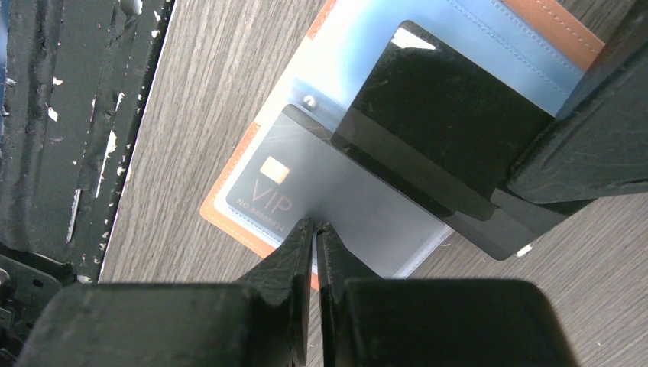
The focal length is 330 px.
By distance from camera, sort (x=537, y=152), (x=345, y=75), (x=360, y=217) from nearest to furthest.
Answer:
1. (x=537, y=152)
2. (x=345, y=75)
3. (x=360, y=217)

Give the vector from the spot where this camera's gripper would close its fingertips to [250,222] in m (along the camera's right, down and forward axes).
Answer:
(-0.030, -0.002, 0.006)

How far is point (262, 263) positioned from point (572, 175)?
96 mm

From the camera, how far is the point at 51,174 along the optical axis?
168 mm

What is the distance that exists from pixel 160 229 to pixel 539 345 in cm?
18.1

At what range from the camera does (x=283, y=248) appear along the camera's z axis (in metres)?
0.108

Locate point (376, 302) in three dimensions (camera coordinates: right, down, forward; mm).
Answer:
(6, 12, 33)

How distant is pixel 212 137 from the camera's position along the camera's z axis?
15.2 cm

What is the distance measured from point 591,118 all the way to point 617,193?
26 mm

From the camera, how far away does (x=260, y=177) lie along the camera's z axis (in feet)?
0.471

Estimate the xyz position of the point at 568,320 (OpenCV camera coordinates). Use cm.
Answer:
(13.6, 7.3, 17.8)

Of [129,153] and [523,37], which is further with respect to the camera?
[129,153]

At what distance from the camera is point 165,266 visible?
0.616ft

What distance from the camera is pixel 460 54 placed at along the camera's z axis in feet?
0.366

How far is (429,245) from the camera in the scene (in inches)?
5.87

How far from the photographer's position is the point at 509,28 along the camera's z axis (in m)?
0.114

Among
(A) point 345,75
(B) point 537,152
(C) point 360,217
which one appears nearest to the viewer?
(B) point 537,152

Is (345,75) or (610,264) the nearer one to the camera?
(345,75)

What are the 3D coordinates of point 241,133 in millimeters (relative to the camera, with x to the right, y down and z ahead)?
(-36, -25, 151)

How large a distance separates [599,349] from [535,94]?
161mm

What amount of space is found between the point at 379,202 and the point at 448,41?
0.219ft

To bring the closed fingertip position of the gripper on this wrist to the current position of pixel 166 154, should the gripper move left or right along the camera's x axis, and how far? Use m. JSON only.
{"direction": "left", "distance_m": 0.071}

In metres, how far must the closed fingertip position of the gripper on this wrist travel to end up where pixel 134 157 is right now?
0.094

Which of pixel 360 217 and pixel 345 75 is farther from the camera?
pixel 360 217

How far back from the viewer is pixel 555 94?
4.70 inches

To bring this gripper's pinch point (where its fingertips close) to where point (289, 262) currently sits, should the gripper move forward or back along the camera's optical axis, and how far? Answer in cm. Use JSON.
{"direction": "back", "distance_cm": 5.5}

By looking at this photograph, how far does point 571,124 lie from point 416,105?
0.156 feet
